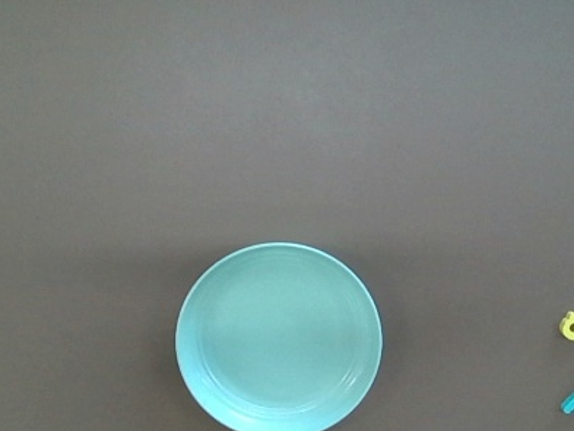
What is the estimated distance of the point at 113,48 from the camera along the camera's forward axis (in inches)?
20.72

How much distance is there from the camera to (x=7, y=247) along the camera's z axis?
21.33 inches

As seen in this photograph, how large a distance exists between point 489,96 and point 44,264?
45.6 centimetres

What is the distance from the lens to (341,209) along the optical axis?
54.5 centimetres

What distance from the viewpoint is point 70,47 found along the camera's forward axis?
0.525 metres

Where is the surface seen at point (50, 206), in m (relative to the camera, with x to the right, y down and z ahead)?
(-0.229, -0.008, 0.539)

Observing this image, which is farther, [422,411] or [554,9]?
[422,411]

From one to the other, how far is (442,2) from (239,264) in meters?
0.305

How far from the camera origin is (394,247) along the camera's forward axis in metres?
0.549

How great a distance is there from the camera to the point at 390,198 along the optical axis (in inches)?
21.44

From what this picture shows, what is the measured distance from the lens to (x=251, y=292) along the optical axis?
547 millimetres

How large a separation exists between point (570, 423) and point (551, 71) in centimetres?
35.3

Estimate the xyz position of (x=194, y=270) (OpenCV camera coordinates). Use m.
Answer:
(-0.090, 0.054, 0.548)

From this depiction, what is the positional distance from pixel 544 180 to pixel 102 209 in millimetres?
426

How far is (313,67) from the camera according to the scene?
53.2cm

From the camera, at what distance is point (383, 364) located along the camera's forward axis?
0.560 metres

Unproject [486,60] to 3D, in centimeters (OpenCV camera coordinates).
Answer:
(18.4, -14.2, 53.4)

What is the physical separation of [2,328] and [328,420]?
0.339 meters

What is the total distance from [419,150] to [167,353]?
31.7 cm
